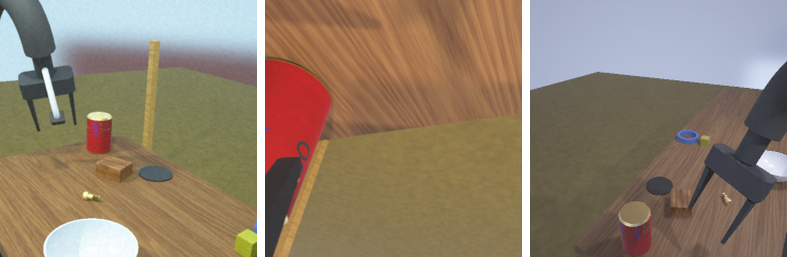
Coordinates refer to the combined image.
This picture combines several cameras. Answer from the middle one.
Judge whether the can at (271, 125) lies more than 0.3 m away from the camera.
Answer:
no
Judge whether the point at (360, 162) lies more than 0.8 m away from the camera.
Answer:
yes
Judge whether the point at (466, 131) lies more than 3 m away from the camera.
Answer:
no
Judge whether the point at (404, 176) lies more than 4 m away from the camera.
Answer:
no
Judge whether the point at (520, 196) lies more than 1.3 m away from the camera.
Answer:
yes
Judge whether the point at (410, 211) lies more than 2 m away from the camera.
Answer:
yes
